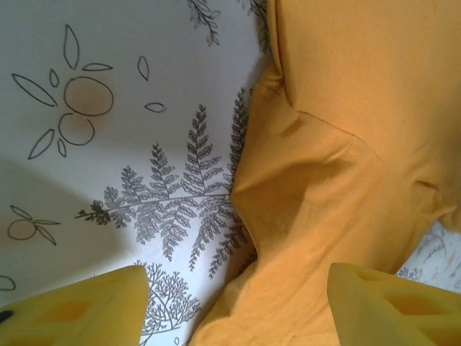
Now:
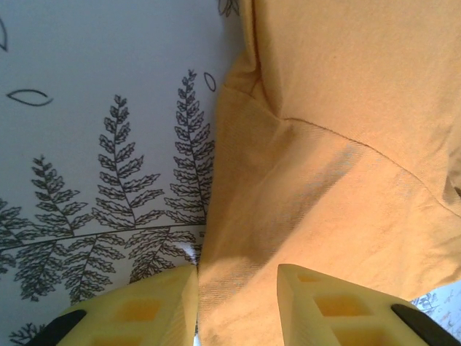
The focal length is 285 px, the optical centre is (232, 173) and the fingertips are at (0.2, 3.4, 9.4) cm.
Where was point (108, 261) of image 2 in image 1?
[187, 218]
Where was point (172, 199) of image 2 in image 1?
[228, 175]
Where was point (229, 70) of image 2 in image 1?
[263, 74]
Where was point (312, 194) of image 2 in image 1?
[314, 175]
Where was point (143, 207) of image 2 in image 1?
[210, 180]
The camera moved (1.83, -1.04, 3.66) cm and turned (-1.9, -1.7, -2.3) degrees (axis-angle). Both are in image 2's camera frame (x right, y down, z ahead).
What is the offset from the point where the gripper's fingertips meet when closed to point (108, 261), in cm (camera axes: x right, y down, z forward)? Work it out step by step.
In image 1: (187, 218)
Lens distortion: small
Corrected for the turn = (187, 218) rotated by (1.9, 1.7, 2.3) degrees = (194, 207)
Shift in x = 194 − 108 = 86 px
Pixels from centre = 194 − 232 = -38 px
Depth = (focal length × move right − pixels from centre × move ahead) ÷ shift = (285 × 1.83 − (-38) × 3.66) ÷ 86 = (521.55 − (-139.08)) ÷ 86 = 660.63 ÷ 86 = 7.7 cm
Right of the camera = (x − centre x) × depth ÷ focal length = (108 − 232) × 7.7 ÷ 285 = -3.4 cm
Down from the camera = (y − centre y) × depth ÷ focal length = (261 − 173) × 7.7 ÷ 285 = 2.4 cm
Offset = (right, down, depth) − fingertips = (-3.4, 2.4, 7.7) − (0.2, 3.4, 9.4) = (-3.6, -1.0, -1.7) cm
Between the fingers? maybe
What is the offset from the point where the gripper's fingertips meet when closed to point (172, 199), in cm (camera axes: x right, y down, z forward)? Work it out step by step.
In image 1: (228, 175)
Lens distortion: small
Corrected for the turn = (228, 175) rotated by (1.9, 1.7, 2.3) degrees = (237, 166)
Shift in x = 237 − 172 = 65 px
Pixels from centre = 237 − 232 = 5 px
Depth = (focal length × move right − pixels from centre × move ahead) ÷ shift = (285 × 1.83 − 5 × 3.66) ÷ 65 = (521.55 − 18.3) ÷ 65 = 503.25 ÷ 65 = 7.7 cm
Right of the camera = (x − centre x) × depth ÷ focal length = (172 − 232) × 7.7 ÷ 285 = -1.6 cm
Down from the camera = (y − centre y) × depth ÷ focal length = (199 − 173) × 7.7 ÷ 285 = 0.7 cm
Offset = (right, down, depth) − fingertips = (-1.6, 0.7, 7.7) − (0.2, 3.4, 9.4) = (-1.8, -2.7, -1.7) cm
Between the fingers? no
